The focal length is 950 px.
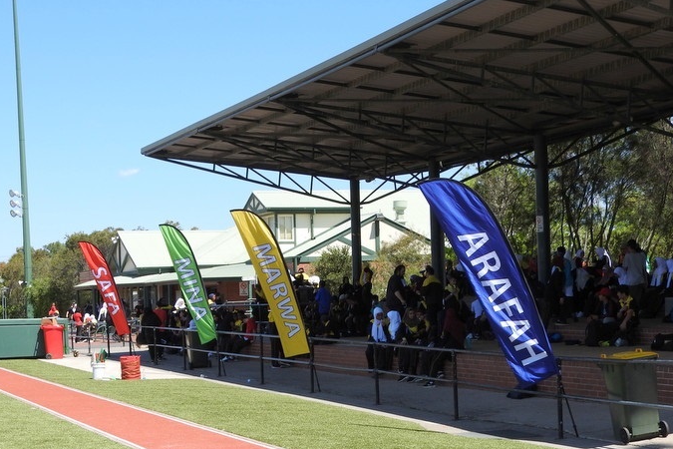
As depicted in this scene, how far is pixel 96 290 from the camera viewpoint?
205 ft

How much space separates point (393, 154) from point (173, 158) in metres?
6.52

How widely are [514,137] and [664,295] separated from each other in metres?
7.76

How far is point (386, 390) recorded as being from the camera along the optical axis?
57.3 ft

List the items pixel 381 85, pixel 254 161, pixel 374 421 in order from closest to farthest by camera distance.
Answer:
pixel 374 421 < pixel 381 85 < pixel 254 161

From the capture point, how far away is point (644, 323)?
58.0 feet

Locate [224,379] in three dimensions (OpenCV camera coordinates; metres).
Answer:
(-2.50, 3.48, 21.28)

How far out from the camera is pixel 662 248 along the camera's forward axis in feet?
115

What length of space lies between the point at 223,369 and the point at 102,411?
8042 mm

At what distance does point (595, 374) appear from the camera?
553 inches

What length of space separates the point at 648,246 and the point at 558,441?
24.5 meters

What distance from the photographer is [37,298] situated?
54397 mm

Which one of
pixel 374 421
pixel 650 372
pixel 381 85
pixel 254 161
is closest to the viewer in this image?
pixel 650 372

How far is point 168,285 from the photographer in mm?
56394

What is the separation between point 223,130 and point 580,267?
957cm

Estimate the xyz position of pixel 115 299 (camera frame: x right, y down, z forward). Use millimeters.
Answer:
(-6015, 2046, 25815)

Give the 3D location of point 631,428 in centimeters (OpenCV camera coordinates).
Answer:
(343, 237, 1097)

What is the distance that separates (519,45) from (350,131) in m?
8.85

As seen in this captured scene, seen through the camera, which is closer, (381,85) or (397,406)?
(397,406)

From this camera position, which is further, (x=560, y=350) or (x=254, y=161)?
(x=254, y=161)

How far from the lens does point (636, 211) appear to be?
35.1 m

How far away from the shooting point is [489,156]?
26703 mm

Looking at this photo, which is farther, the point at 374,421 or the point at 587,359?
the point at 374,421
